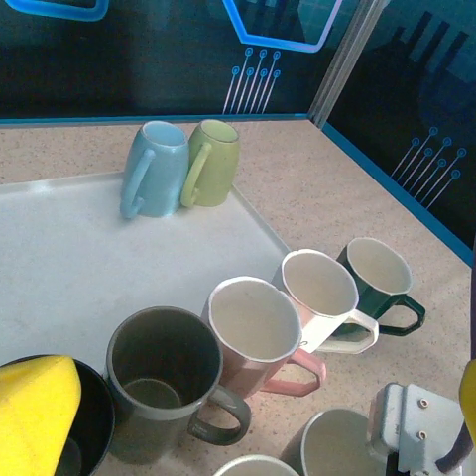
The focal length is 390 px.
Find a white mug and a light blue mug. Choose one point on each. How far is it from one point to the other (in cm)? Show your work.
White mug: at (318, 285), depth ≈ 41.8 cm
Light blue mug: at (156, 171), depth ≈ 46.5 cm
Offset across the image ≈ 23.0 cm
Depth offset = 46.5 − 41.8 = 4.7 cm
Total distance = √(offset across the image² + depth offset²) = √(23.0² + 4.7²) = 23.5 cm
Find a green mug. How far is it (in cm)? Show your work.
Location: (213, 141)
Opposite edges: (205, 205), (218, 121)
Span in the image = √((218 − 205)² + (205 − 121)²) = 85 px
Actual span ≈ 11.9 cm
Distance = focal length × actual span / span in the image = 390 × 11.9 / 85 = 54.6 cm
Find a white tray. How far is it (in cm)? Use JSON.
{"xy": [48, 268], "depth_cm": 40.5}
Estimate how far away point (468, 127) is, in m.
0.74
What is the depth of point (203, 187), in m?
0.54
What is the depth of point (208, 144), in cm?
50.5
